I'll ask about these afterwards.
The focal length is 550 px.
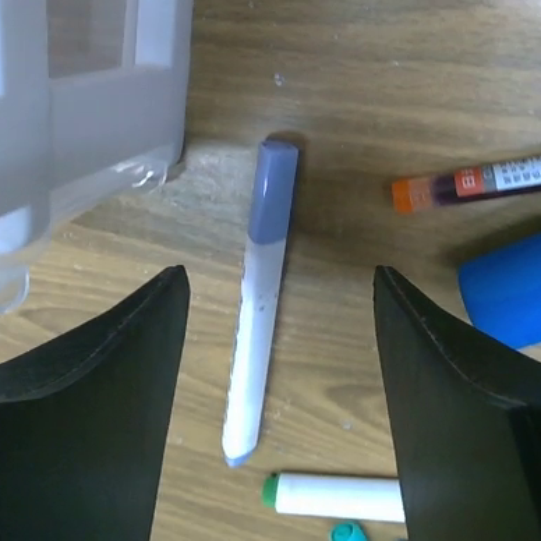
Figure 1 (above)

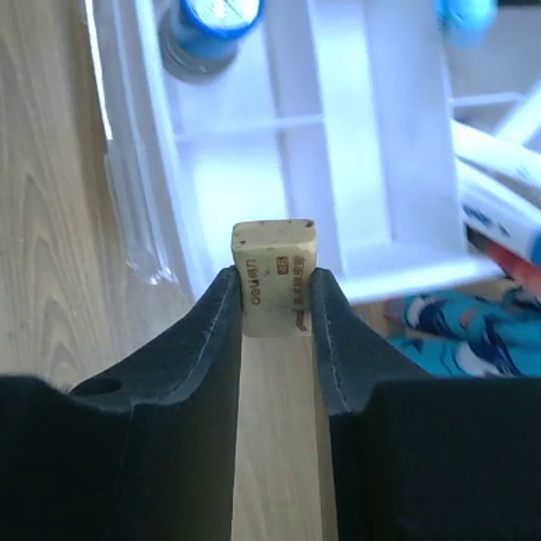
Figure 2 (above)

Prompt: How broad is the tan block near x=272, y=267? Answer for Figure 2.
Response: 18 mm

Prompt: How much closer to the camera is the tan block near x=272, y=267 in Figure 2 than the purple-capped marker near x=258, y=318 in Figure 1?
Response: 42 mm

